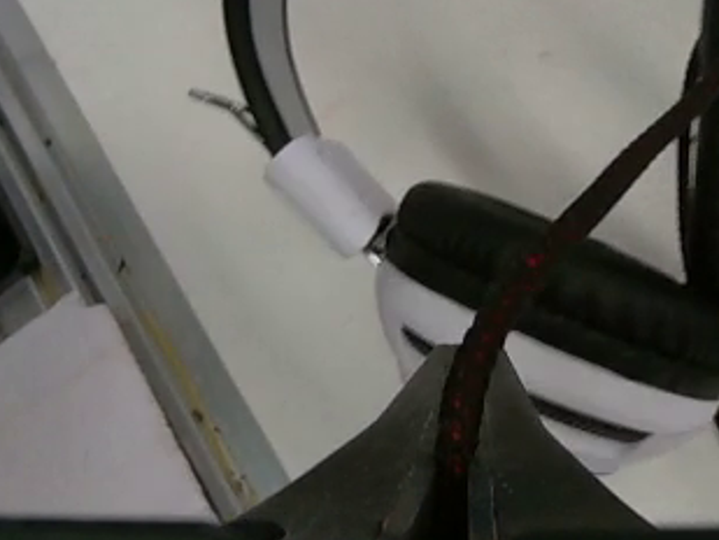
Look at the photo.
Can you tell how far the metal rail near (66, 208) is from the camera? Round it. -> 0.49 metres
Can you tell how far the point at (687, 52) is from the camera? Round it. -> 0.39 metres
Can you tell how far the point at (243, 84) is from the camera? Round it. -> 0.26 metres
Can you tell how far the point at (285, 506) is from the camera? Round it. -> 0.09 metres
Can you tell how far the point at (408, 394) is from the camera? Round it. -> 0.12 metres
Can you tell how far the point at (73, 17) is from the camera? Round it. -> 0.51 metres
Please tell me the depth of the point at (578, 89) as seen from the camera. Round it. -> 0.41 metres
